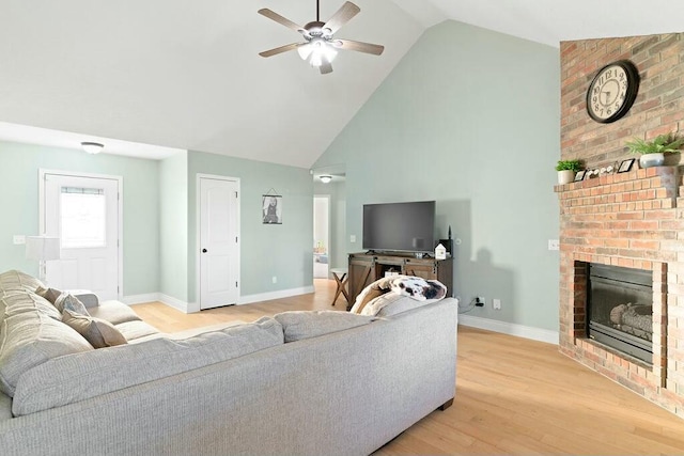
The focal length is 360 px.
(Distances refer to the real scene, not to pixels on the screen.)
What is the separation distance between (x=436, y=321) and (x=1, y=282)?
10.1ft

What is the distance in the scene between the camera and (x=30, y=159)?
16.3 ft

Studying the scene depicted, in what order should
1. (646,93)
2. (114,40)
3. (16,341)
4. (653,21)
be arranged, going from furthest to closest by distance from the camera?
(114,40), (646,93), (653,21), (16,341)

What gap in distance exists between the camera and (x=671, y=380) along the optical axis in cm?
258

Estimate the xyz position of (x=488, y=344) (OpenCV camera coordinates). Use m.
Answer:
(1.59, 1.26, 3.95)

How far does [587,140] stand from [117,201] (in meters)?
6.35

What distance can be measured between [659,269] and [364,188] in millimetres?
3864

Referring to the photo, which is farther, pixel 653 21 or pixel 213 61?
pixel 213 61

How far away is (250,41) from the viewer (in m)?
4.09

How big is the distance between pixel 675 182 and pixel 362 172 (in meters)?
3.93

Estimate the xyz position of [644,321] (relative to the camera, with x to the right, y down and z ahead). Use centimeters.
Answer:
(244, 76, 292)

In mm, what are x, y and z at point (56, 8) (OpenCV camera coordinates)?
(-2427, -1869, 3088)

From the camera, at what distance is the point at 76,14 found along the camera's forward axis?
3.19m

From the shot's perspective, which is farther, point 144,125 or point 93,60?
point 144,125

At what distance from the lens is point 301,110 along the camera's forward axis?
5.48 meters

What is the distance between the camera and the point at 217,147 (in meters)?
5.54

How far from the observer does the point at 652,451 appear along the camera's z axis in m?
2.10

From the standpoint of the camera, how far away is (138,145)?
16.7 ft

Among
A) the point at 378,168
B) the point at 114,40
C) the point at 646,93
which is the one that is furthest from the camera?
the point at 378,168

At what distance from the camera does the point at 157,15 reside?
3447 mm

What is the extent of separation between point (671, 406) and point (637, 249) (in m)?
1.12

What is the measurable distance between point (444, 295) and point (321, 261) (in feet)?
22.5

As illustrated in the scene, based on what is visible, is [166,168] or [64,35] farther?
[166,168]
